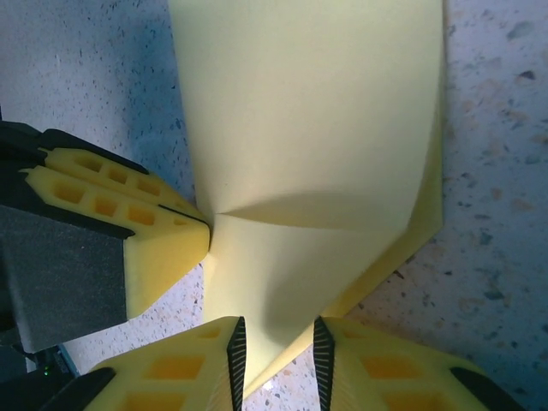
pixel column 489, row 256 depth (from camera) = 6.8 centimeters
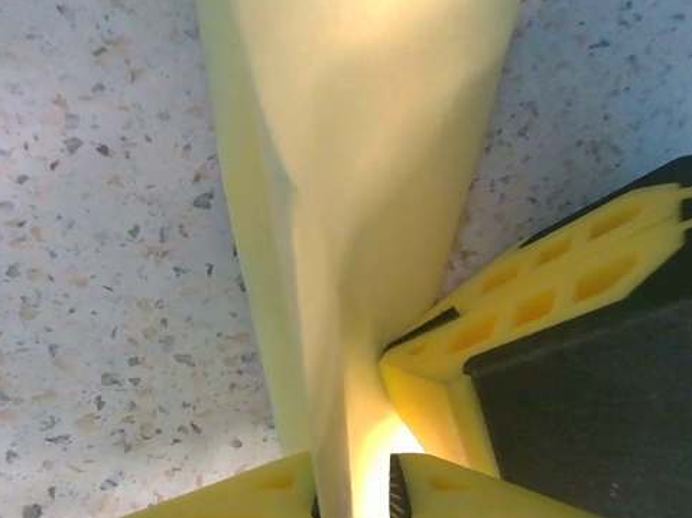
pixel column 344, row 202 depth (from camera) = 11.5 centimeters
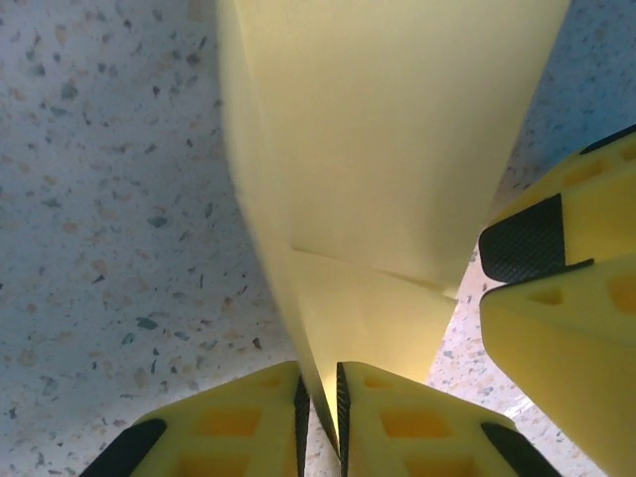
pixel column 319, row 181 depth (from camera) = 10.6 centimeters
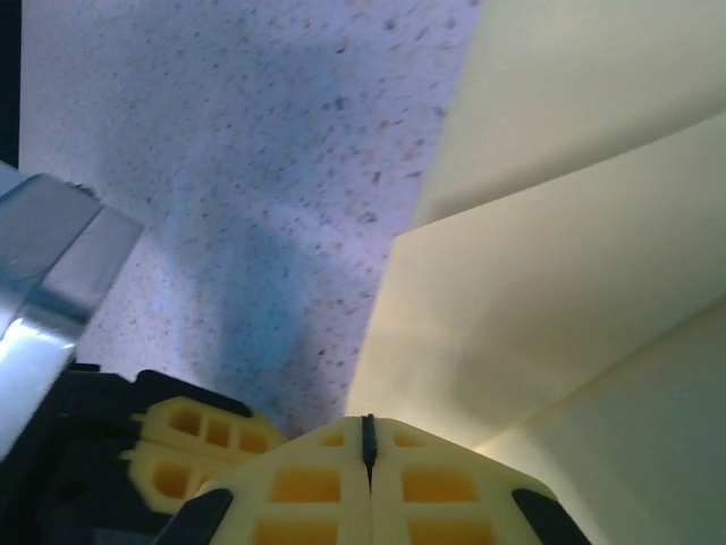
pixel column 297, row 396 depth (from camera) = 15.9 centimeters
